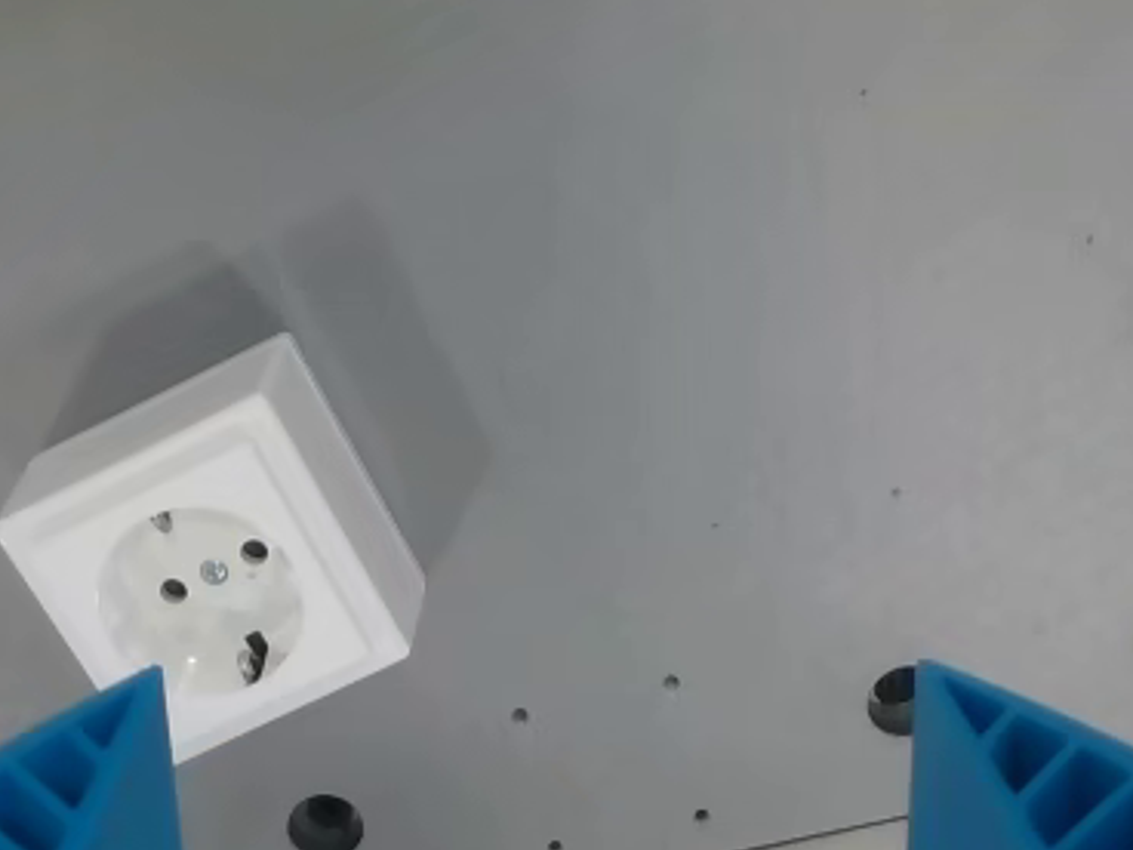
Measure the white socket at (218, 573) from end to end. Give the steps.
True size ≈ 7.2 cm
Edges: (135, 407), (287, 710)
Size in the image = √((287 - 135)² + (710 - 407)²) = 339 px
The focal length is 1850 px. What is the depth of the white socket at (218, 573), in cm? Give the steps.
Depth = focal length × true size / size in the image = 1850 × 7.2 / 339 = 39.3 cm
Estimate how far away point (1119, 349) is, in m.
0.399
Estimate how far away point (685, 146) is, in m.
0.379
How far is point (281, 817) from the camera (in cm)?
44.5
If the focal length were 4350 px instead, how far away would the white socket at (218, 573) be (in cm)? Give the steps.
Depth = focal length × true size / size in the image = 4350 × 7.2 / 339 = 92.4 cm
